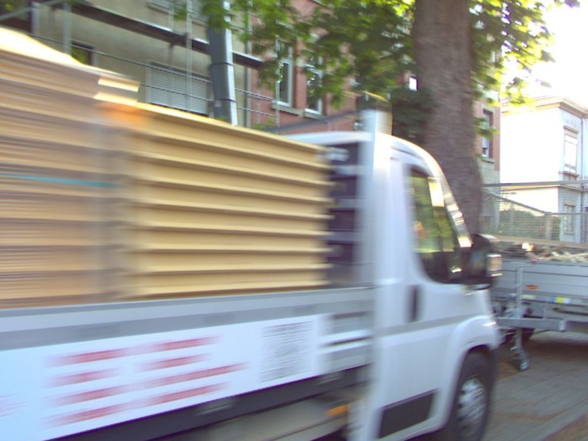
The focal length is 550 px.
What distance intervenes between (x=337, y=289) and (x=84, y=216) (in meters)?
1.78

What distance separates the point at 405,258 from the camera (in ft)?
11.0

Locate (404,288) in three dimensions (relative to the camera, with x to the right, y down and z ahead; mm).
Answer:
(633, 384, 3342)

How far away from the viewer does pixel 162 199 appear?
1957mm

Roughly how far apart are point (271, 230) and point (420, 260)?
1.27m

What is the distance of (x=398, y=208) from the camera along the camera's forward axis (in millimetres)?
3335

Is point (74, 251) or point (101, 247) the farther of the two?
point (101, 247)

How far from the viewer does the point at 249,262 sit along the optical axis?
7.97 feet

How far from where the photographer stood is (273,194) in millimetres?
2601

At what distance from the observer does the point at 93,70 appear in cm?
181

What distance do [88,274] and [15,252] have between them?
0.53 meters

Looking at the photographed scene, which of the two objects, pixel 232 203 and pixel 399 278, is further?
pixel 399 278

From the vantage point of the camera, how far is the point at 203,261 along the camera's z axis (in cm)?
205

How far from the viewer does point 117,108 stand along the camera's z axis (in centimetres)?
184

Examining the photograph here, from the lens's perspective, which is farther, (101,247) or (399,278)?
(399,278)

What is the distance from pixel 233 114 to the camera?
2.33 metres

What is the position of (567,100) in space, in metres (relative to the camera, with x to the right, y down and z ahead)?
(15.65, -6.69, 35.18)

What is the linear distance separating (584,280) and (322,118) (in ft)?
16.5

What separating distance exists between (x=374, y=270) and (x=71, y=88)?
189 cm

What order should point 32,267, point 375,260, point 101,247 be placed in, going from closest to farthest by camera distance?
point 32,267 → point 101,247 → point 375,260

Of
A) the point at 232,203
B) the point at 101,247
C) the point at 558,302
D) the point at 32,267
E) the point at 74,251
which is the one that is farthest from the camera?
the point at 558,302

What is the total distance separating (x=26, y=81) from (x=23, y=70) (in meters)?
0.03

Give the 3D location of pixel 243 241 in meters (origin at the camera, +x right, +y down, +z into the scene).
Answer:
(-0.22, 0.09, 2.40)
